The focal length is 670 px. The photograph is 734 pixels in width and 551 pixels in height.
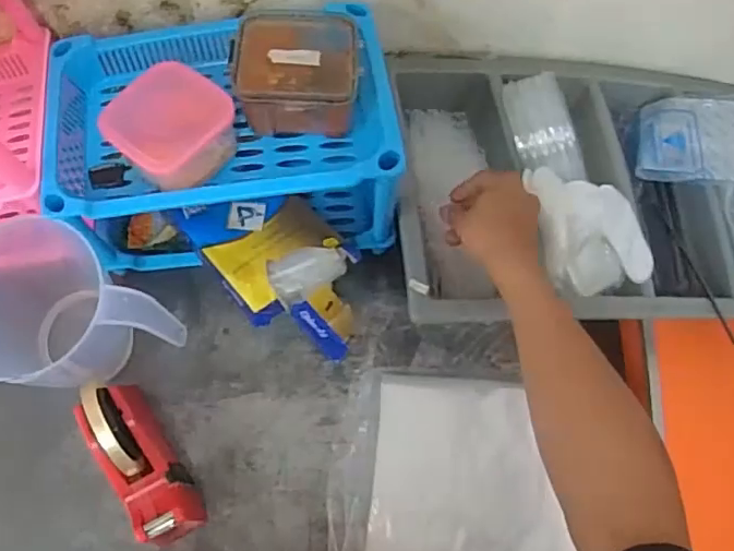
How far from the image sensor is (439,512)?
62.5cm

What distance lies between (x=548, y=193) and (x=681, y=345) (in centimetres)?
20.5

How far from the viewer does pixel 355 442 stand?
0.645 m

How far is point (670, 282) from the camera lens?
706mm

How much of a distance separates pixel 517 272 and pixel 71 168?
0.406m

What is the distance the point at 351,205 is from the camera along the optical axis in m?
0.742

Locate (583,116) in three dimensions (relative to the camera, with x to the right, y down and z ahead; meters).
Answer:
(0.251, -0.183, 0.715)

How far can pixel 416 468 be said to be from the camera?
63.6 centimetres

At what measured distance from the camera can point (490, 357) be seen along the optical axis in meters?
0.697

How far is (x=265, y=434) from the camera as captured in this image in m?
0.655

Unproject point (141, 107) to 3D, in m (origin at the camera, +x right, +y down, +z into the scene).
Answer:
(-0.180, -0.148, 0.536)

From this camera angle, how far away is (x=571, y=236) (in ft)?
2.099

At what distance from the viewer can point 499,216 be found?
582mm

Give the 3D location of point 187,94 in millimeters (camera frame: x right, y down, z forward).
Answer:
(-139, -155, 538)
